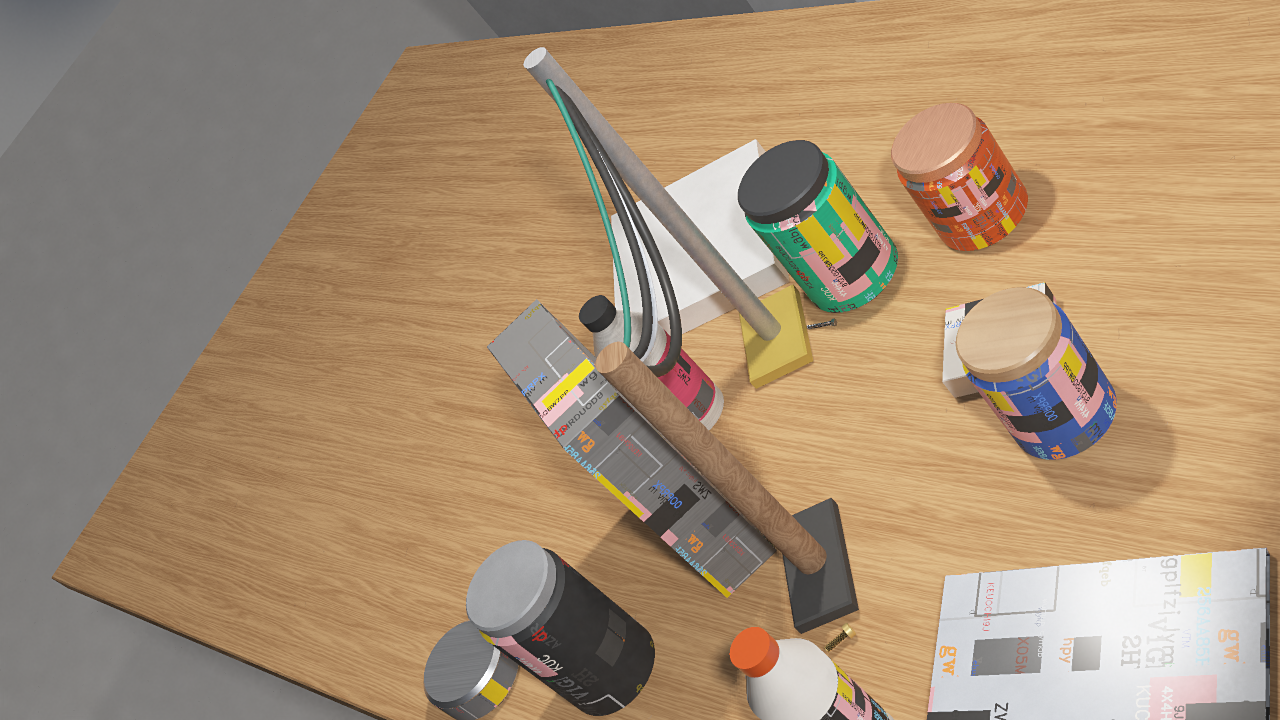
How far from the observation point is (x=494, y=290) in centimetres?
170.6

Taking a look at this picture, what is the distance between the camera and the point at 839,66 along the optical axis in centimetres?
158.6

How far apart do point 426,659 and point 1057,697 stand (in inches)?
24.24

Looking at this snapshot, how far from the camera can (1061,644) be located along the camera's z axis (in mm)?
1046

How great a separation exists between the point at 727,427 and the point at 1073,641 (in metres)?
0.41

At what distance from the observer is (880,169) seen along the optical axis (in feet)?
4.77

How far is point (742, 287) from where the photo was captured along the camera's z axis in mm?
1339

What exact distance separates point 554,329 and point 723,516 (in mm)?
197

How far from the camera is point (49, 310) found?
4.26 m

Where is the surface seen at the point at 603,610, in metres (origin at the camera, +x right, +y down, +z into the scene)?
(-0.029, 0.196, 1.208)

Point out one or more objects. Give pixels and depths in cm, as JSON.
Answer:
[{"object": "bottle", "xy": [798, 681], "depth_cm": 100.6}, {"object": "can", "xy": [467, 674], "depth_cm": 132.1}]

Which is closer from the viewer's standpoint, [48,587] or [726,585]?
[726,585]

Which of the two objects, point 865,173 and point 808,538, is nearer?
point 808,538

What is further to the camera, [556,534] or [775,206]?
[556,534]

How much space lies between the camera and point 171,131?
4519 mm

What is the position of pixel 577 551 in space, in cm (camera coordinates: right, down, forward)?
(-5.6, 17.2, 138.5)

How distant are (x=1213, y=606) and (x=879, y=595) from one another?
255 millimetres

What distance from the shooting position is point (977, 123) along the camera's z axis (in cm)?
125.8
